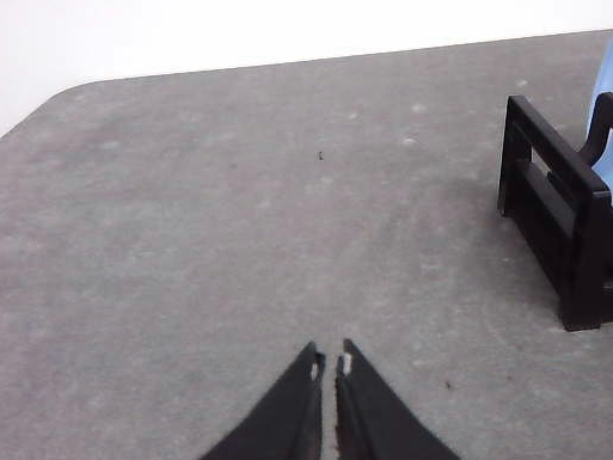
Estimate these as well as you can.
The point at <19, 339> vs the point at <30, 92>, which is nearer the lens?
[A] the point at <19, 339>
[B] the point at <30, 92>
A
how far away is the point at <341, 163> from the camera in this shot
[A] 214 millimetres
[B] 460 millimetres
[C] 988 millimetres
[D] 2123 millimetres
B
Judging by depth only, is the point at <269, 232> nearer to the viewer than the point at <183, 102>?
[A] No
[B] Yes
B
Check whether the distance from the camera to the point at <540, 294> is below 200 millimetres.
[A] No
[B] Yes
A
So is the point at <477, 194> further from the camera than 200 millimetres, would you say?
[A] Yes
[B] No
A
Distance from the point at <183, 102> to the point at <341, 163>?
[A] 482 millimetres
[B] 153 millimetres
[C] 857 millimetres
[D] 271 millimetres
D
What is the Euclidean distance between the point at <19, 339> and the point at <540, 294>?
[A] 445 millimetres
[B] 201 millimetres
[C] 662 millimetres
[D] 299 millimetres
D
